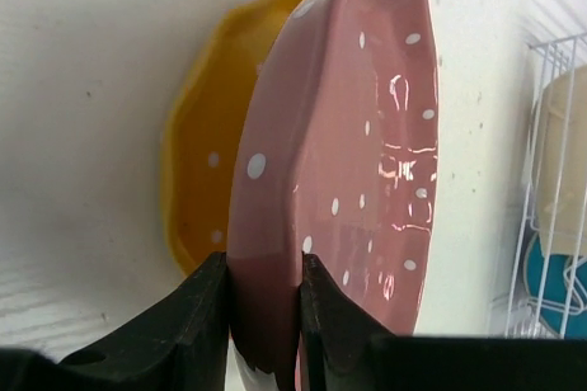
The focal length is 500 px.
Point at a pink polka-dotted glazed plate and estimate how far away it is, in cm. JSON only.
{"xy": [337, 164], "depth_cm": 19.9}
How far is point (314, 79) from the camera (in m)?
0.131
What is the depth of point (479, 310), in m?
0.542
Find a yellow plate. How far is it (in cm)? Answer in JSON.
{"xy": [205, 126], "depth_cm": 22.0}
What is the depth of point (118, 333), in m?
0.086
